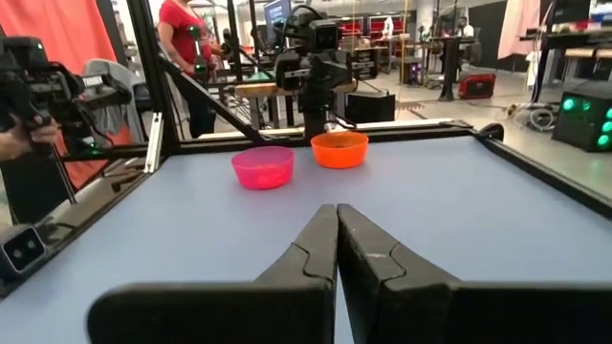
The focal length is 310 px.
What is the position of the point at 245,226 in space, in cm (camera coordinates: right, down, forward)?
(-7.8, 7.6, 42.8)

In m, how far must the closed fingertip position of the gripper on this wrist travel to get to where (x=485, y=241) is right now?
0.34

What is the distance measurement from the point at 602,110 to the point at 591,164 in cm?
55.0

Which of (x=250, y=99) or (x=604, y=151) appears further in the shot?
(x=604, y=151)

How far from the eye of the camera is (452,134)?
742mm

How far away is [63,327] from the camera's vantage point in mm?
288

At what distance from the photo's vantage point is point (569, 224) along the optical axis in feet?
1.25

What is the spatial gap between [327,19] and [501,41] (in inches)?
183.64

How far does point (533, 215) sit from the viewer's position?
1.328 feet

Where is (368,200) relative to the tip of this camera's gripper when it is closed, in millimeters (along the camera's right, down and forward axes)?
(92, 26, 369)

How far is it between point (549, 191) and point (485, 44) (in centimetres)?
528.7

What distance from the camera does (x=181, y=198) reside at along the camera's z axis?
525 millimetres

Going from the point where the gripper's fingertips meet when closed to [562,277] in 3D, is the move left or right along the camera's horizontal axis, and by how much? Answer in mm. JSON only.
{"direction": "right", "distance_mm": 247}

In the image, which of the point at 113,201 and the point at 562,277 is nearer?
the point at 562,277

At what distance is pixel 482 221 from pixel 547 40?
415.0cm

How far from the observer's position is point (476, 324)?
3.5 cm

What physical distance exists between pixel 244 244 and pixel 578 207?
447mm

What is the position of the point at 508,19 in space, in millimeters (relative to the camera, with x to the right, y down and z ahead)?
(2640, -1945, 3928)

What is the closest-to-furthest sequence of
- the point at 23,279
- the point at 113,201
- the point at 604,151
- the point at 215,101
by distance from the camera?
1. the point at 23,279
2. the point at 113,201
3. the point at 215,101
4. the point at 604,151

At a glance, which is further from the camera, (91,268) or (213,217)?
(213,217)

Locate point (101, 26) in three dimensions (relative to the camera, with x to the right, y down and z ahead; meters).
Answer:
(-1.854, -1.347, 2.848)

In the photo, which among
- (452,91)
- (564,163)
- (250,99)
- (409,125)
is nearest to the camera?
(409,125)

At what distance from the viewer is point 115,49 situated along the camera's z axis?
2961 mm

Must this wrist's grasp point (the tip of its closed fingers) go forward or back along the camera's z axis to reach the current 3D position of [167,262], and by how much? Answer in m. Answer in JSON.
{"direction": "forward", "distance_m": 0.259}

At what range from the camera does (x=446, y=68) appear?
186.16 inches

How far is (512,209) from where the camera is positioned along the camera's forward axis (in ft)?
1.39

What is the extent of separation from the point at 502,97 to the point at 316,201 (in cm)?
519.3
